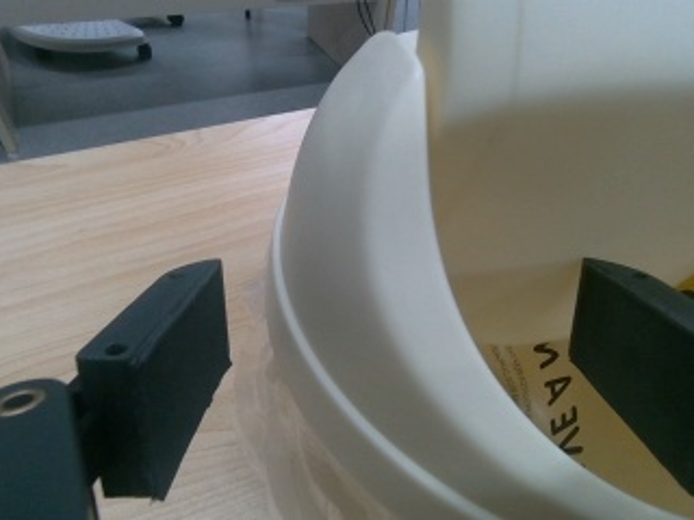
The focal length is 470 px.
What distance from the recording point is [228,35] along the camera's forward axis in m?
1.900

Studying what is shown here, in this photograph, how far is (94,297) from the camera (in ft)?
0.832

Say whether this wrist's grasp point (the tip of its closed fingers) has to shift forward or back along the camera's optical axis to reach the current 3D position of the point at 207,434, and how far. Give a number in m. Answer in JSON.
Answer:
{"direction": "forward", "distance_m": 0.094}

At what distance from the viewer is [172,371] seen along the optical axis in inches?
2.82

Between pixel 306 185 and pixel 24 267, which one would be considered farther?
pixel 24 267

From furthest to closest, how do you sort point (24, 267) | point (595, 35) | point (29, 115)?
1. point (29, 115)
2. point (24, 267)
3. point (595, 35)

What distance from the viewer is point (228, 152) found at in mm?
359

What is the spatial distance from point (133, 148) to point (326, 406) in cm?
33.2

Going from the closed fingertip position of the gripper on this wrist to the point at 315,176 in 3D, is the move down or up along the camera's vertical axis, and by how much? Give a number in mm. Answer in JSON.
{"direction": "up", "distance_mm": 22}

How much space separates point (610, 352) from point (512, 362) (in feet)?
0.432

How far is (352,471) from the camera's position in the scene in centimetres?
8.0

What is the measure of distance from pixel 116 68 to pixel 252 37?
0.555 m

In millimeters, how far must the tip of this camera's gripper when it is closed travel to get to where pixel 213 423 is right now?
137

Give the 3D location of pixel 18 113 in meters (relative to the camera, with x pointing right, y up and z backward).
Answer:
(-0.959, 0.427, -1.373)

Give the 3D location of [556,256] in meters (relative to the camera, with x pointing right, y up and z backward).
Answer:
(0.037, 0.001, -0.082)

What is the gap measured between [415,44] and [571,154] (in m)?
0.030

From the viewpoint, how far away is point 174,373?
2.85 inches

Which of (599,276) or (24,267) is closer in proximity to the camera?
(599,276)

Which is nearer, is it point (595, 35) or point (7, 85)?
point (595, 35)

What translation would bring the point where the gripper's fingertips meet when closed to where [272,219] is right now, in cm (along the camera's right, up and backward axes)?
(-6.0, 3.4, -19.6)

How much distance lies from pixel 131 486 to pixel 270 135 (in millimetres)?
343

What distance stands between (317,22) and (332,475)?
205.3cm

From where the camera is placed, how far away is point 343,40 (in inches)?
68.54

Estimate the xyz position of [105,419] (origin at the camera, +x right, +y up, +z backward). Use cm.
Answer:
(-3.3, -2.2, -6.4)

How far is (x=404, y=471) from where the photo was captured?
7.0cm

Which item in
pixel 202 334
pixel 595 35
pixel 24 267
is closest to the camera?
pixel 595 35

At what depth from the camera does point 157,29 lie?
1873 mm
